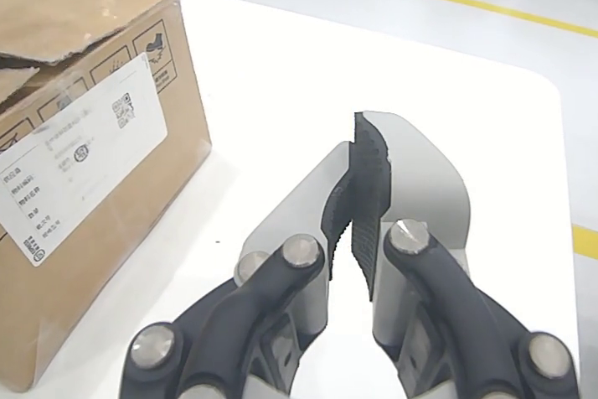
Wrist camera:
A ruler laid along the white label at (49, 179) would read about 125 mm.
